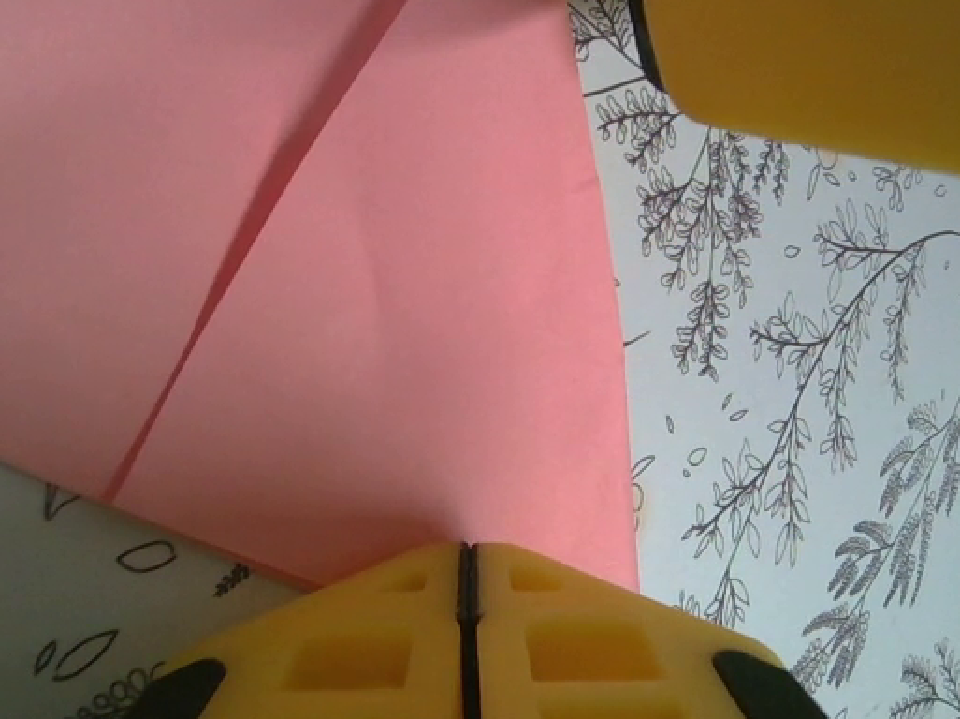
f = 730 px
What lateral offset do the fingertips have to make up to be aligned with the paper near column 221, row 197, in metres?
0.027 to the left
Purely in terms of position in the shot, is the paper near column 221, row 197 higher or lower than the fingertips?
higher
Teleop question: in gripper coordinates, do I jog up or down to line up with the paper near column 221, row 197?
up
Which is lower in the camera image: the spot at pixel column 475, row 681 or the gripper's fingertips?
the spot at pixel column 475, row 681
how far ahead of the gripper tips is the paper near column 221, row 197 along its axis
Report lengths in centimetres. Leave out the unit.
0.8
